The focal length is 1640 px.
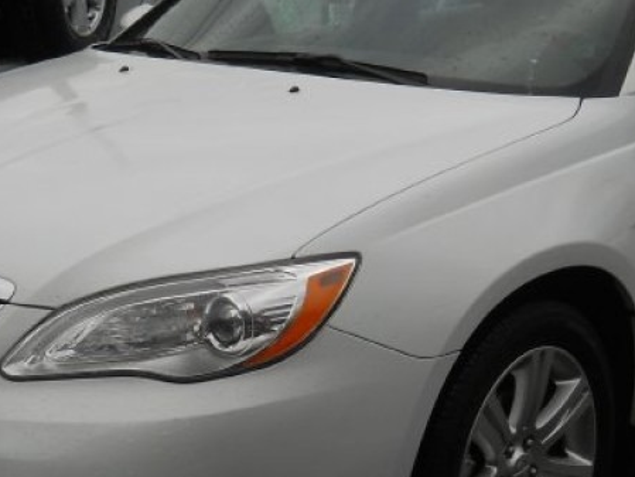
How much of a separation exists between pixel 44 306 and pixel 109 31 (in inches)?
237

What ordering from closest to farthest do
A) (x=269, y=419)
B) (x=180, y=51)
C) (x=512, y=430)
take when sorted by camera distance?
(x=269, y=419) → (x=512, y=430) → (x=180, y=51)

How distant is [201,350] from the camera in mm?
2937

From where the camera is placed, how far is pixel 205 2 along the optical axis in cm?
490

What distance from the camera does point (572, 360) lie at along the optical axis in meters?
3.53

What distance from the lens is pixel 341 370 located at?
9.81ft

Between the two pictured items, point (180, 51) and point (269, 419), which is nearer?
point (269, 419)

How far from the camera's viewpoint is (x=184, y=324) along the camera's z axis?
297 cm

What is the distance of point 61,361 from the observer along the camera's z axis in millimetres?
2947

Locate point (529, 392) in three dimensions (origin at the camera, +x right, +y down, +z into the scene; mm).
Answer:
(445, 323, 3438)

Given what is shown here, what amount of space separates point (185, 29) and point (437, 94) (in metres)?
1.14

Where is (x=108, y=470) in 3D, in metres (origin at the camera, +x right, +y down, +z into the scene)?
(-0.36, 0.40, 2.85)

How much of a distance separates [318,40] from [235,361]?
63.4 inches

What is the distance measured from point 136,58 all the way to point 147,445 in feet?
6.34

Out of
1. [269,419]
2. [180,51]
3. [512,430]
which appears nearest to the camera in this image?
[269,419]

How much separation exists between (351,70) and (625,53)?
2.25ft

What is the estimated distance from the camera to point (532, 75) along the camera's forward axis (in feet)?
13.0

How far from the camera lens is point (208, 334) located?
2.95m

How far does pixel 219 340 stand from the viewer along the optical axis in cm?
295

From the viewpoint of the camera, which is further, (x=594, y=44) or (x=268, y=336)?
(x=594, y=44)

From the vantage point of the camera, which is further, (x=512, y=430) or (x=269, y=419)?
(x=512, y=430)

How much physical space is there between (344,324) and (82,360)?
48 centimetres

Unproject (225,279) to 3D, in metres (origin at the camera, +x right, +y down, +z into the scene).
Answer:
(-0.17, 0.07, 3.01)
